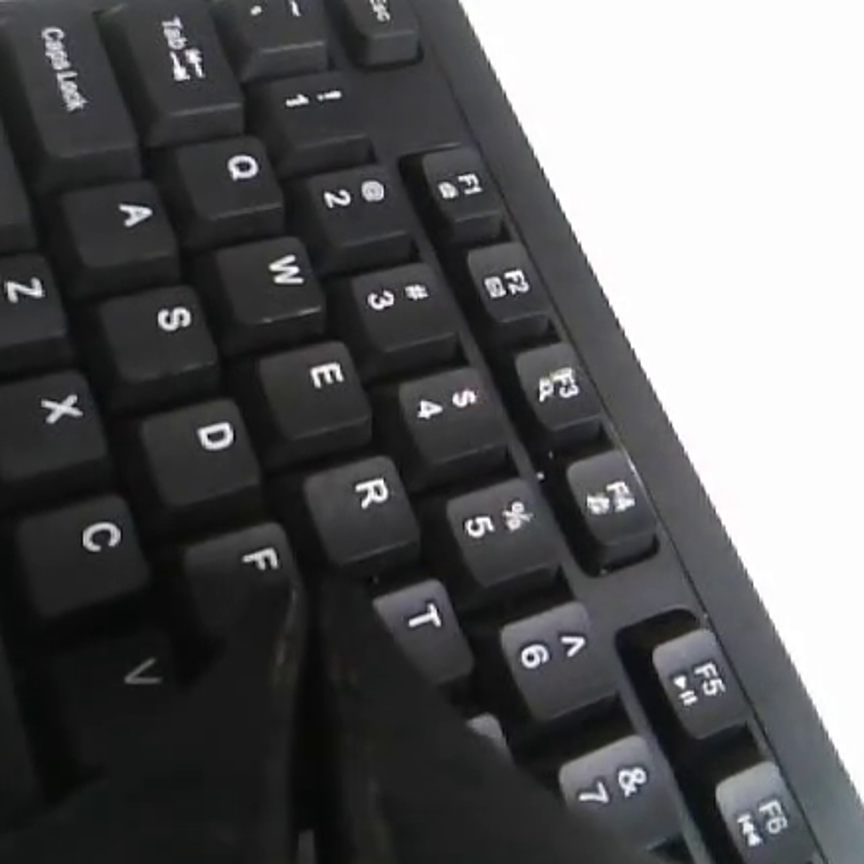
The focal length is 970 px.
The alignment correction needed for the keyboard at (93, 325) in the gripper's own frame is 3.0 centimeters to the left and 3.9 centimeters up.
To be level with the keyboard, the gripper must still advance 3.6 centimeters.
